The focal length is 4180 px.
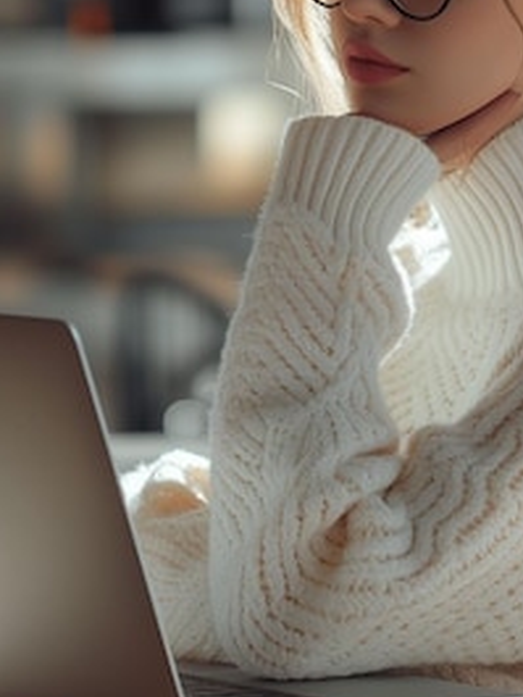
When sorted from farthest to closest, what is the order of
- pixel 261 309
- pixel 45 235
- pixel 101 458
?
pixel 45 235 → pixel 261 309 → pixel 101 458

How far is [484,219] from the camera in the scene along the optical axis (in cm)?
257

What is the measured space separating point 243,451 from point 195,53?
9697 mm

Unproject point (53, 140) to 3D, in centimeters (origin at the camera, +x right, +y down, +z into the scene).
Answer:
(-61, -61, 1230)

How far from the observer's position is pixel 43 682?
7.39ft

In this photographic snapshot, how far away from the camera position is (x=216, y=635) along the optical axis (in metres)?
2.43

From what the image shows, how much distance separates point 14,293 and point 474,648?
381 inches

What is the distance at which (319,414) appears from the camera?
7.73 ft

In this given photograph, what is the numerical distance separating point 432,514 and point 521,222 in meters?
0.31

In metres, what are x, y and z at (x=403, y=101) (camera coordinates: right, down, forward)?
(0.09, -0.15, 2.53)

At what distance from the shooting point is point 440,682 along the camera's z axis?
7.67ft

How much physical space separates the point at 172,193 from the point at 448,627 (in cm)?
1010

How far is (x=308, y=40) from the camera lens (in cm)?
286

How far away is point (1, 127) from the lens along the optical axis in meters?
12.3

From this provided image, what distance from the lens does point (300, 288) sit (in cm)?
244

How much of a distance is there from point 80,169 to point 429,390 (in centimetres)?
971

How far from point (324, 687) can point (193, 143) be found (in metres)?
10.1

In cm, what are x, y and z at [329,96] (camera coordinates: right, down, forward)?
(5, -17, 287)

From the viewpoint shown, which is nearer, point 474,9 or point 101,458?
point 101,458

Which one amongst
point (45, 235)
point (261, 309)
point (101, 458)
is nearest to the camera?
point (101, 458)

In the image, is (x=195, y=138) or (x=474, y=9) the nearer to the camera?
(x=474, y=9)

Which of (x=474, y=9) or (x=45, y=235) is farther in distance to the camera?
(x=45, y=235)

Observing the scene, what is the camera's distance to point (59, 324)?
6.63ft
